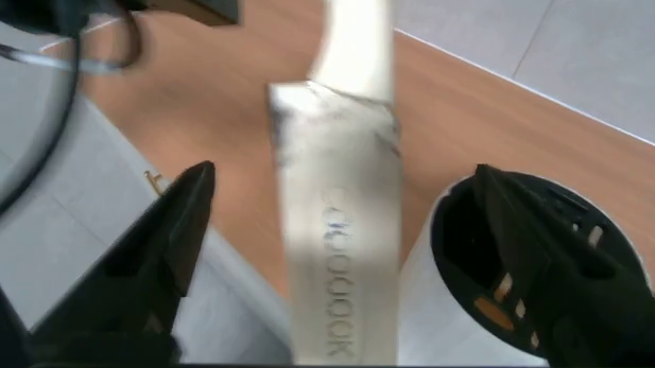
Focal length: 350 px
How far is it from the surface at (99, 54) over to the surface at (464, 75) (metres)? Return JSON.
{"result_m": 0.843}
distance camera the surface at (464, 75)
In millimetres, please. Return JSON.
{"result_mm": 751}
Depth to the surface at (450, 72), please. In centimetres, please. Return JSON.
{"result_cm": 75.6}
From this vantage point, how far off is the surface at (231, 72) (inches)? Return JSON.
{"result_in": 29.6}
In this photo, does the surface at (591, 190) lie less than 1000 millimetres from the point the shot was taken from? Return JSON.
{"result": true}
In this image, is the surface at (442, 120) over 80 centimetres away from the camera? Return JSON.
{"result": false}
